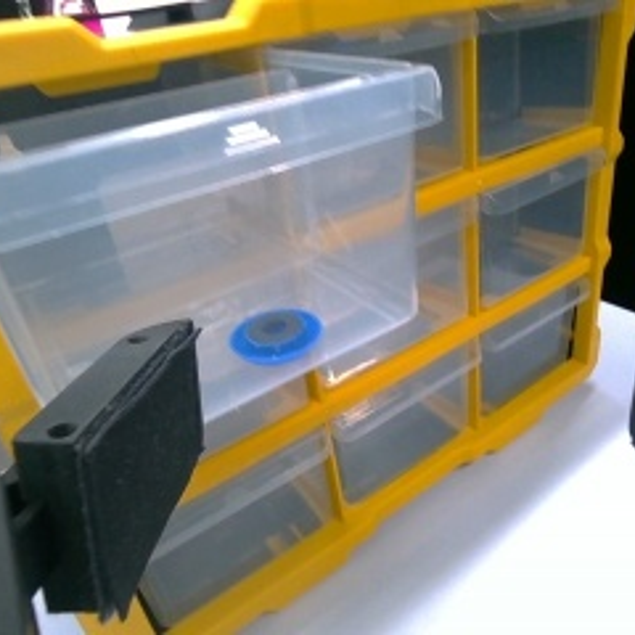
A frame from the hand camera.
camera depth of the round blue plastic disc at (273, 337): 16.5 cm
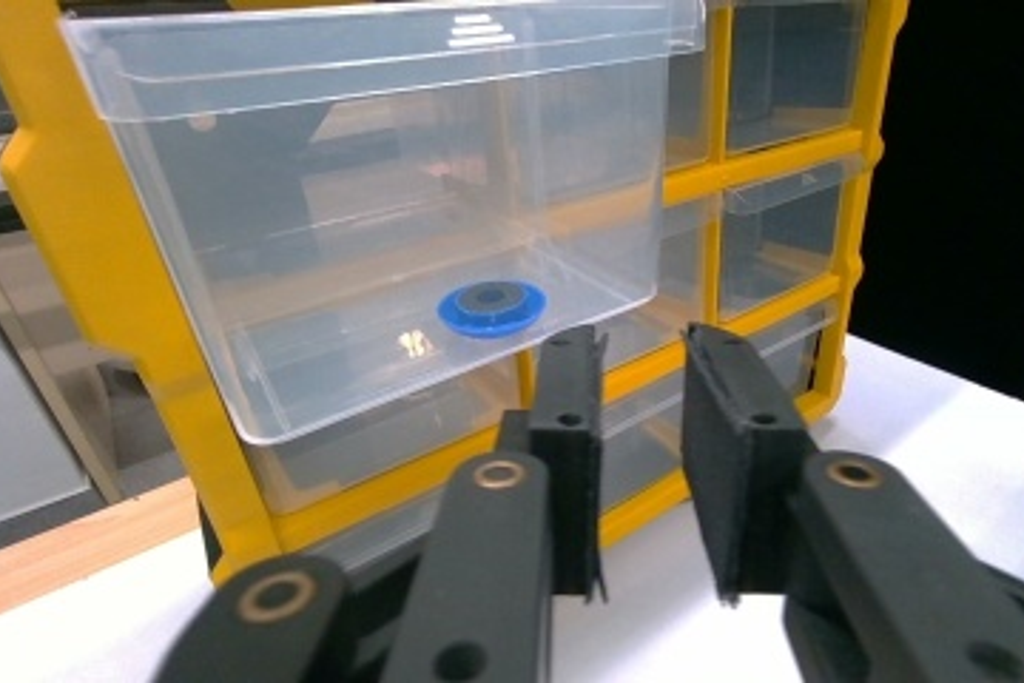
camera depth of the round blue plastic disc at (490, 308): 15.1 cm
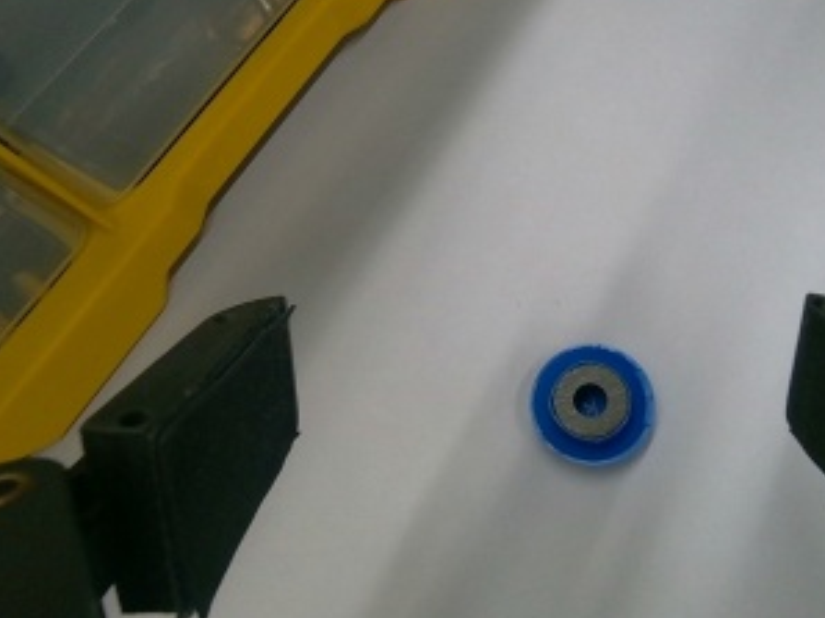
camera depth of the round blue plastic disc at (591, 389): 14.5 cm
